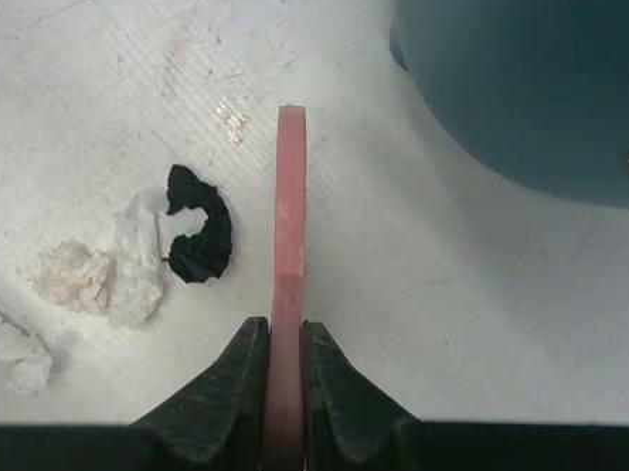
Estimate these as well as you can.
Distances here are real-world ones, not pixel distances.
Input: how far apart pixel (160, 376) and pixel (373, 214)
Output: 14.7 centimetres
Input: Calculate the distance from pixel (571, 275) to pixel (378, 317).
Output: 11.3 centimetres
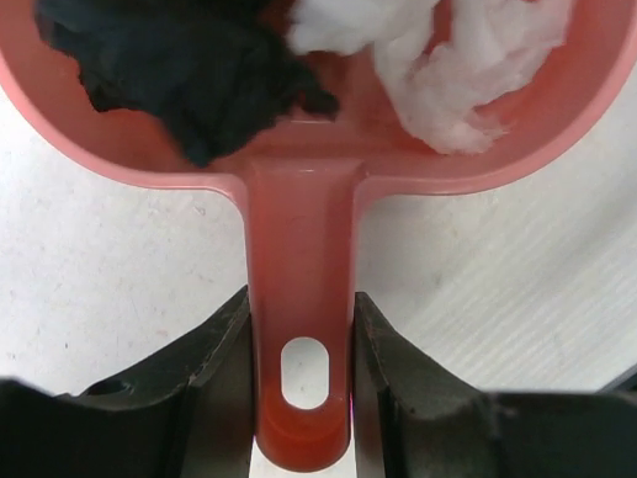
Input: how far apart pixel (457, 322) and pixel (181, 38)
Output: 12.0 centimetres
Input: Calculate the distance from pixel (219, 476) to pixel (614, 476).
Output: 7.5 centimetres
